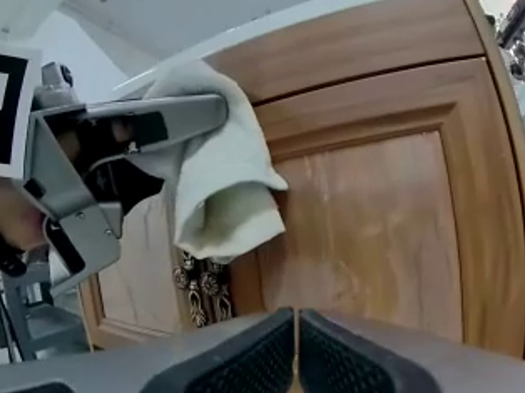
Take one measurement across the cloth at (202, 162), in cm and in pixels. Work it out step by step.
Physical size: about 8.5 cm
Edge pixels: (165, 181), (261, 133)
Size in pixels = sqrt((261 - 165)^2 + (181 - 133)^2) = 107 px
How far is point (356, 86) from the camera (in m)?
0.195
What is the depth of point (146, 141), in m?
0.151
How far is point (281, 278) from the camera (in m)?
0.215
